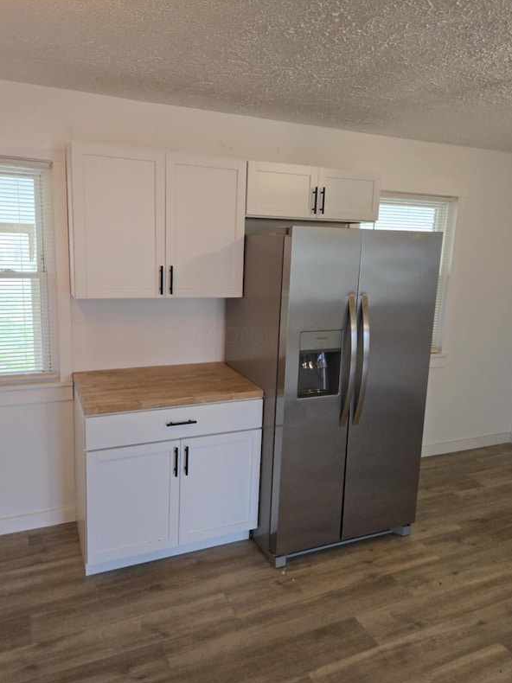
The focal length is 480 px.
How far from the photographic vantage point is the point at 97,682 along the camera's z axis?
1.90m

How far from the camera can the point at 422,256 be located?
8.64 feet

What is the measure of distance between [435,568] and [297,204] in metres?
2.20

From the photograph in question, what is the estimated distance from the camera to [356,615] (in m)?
2.33

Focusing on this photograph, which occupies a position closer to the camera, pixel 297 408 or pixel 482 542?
pixel 297 408

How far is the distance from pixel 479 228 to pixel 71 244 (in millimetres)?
3176

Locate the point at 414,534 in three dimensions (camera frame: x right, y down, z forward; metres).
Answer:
(0.98, 1.19, 3.02)

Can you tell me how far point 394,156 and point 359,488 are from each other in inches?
92.1

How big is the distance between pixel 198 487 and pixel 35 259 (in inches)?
60.9

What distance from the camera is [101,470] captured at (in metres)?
2.35

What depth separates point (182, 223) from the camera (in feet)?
8.54

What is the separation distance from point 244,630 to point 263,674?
24 centimetres

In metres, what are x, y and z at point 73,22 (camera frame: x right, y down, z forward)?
(-0.67, -1.18, 1.76)

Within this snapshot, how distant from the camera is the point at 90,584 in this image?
2447 millimetres

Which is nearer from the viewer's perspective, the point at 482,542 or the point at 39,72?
the point at 39,72

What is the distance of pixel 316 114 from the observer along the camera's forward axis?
2.91m

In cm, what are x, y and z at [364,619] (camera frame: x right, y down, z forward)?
(51, 131, 230)

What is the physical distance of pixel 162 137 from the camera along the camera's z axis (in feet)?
9.10

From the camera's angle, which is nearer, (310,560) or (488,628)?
(488,628)

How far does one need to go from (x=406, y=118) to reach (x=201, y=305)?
1.71 m

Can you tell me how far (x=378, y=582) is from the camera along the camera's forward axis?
2567mm
